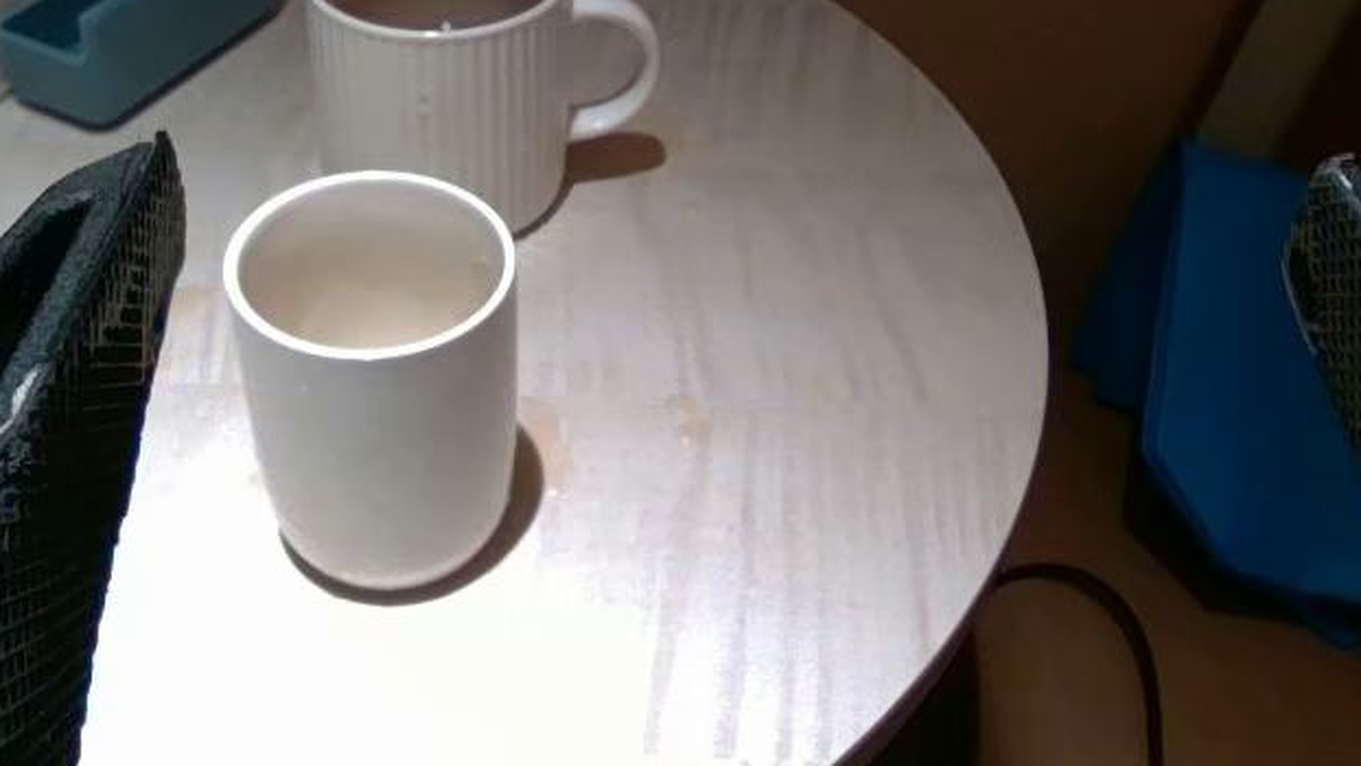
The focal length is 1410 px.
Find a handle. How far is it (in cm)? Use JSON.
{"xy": [600, 5], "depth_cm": 50.9}
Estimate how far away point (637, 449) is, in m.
0.447
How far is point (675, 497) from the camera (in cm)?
43.3
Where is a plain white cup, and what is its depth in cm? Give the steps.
Pixel: (375, 252)
Endpoints: (367, 171), (376, 589)
Size in the image = sqrt((376 - 367)^2 + (589 - 171)^2) = 418 px
Physical size: about 11.5 cm
Depth = focal length * physical size / size in the image = 1410 * 11.5 / 418 = 38.8 cm
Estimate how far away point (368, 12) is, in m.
0.528
